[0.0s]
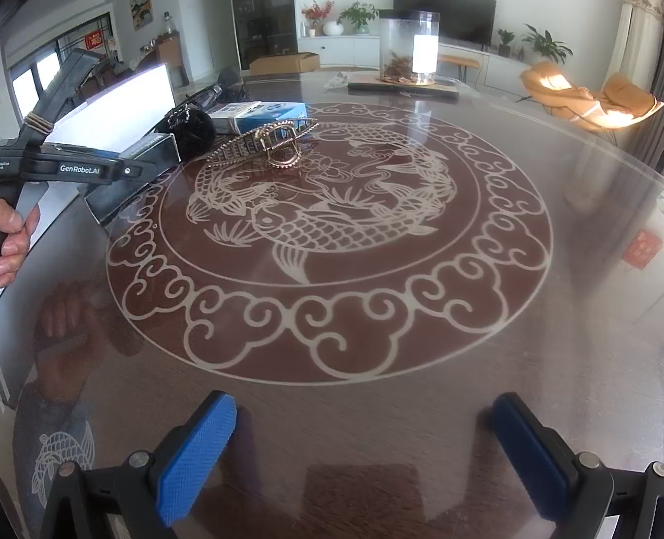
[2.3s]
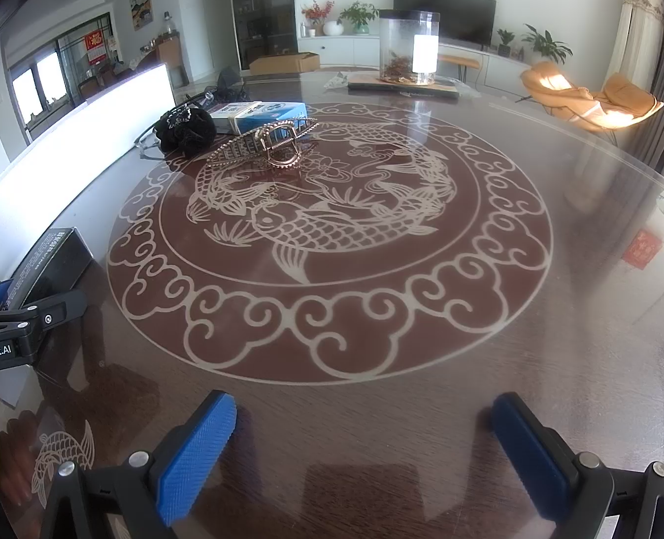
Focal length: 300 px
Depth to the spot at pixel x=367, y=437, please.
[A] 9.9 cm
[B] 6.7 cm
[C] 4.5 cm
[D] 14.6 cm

[A] 9.9 cm

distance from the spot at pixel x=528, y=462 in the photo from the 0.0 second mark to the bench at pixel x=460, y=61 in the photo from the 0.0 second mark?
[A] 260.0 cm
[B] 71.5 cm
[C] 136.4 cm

[A] 260.0 cm

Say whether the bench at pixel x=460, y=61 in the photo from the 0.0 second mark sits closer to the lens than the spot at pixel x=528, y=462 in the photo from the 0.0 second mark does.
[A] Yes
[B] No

[B] No

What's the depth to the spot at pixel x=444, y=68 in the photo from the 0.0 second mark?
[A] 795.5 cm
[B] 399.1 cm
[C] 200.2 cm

[C] 200.2 cm

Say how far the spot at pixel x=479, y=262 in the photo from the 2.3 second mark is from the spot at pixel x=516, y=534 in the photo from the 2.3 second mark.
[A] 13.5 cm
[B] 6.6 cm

[A] 13.5 cm

